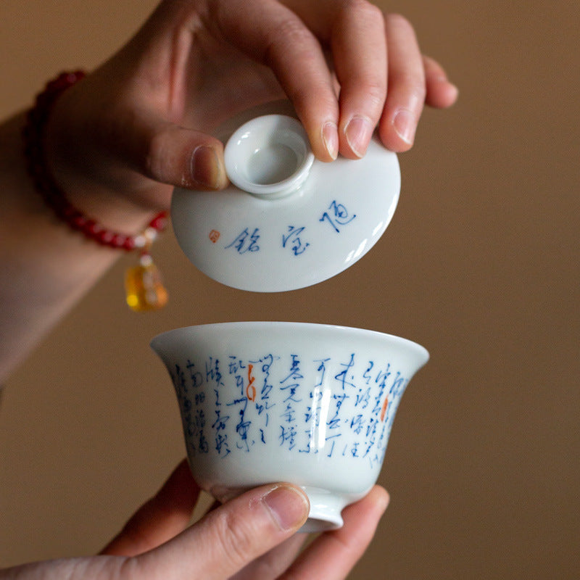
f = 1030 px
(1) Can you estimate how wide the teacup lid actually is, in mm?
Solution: 78 millimetres
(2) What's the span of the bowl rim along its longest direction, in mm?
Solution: 87 millimetres
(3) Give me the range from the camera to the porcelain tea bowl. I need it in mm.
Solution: 333 millimetres
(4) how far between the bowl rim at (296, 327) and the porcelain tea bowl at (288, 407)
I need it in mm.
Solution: 27 millimetres
